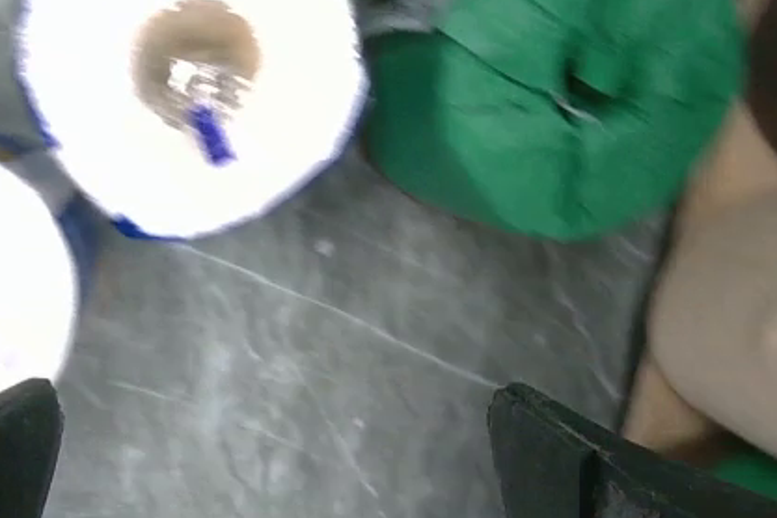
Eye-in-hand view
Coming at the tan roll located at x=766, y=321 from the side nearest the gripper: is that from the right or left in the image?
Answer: Left
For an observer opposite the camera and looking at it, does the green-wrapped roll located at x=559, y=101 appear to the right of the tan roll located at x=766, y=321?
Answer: Yes
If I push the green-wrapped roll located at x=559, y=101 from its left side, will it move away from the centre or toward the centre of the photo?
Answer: Away from the centre
